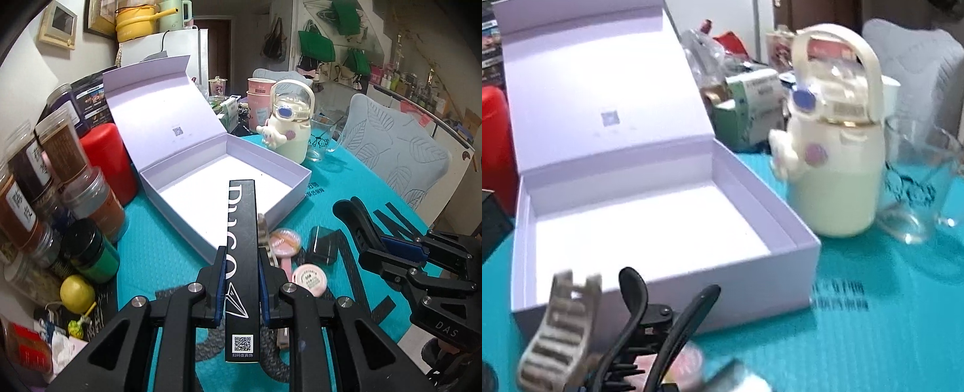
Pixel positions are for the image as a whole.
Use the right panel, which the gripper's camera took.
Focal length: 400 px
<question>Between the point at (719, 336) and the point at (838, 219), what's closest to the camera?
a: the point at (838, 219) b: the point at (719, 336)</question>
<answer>b: the point at (719, 336)</answer>
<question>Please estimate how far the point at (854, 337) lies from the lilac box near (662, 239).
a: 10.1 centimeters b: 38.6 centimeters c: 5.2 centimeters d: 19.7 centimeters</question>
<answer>d: 19.7 centimeters</answer>
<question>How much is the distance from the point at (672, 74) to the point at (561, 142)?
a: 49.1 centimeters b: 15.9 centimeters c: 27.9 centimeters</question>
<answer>b: 15.9 centimeters</answer>
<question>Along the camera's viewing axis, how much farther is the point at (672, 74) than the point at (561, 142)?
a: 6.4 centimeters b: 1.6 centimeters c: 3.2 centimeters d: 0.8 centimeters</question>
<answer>a: 6.4 centimeters</answer>
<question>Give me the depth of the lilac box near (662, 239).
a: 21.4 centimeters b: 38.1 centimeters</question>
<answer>b: 38.1 centimeters</answer>
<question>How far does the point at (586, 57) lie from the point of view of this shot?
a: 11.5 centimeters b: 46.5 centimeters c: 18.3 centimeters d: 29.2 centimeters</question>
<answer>b: 46.5 centimeters</answer>
